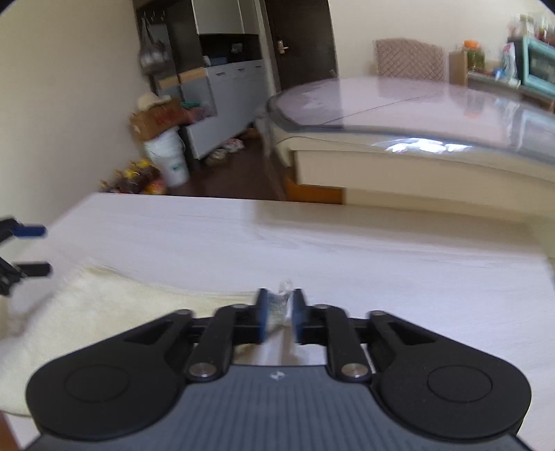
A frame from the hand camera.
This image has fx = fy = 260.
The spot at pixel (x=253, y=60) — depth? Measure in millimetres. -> It's about 2728 mm away.
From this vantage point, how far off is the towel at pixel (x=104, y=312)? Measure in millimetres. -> About 198 mm.
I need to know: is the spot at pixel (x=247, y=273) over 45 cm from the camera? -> No
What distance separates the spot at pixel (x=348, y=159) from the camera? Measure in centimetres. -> It's roughly 23.7 cm from the lens.
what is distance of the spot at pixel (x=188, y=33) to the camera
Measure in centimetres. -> Roughly 174.4 cm from the viewpoint.
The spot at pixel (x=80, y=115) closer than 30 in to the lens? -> No
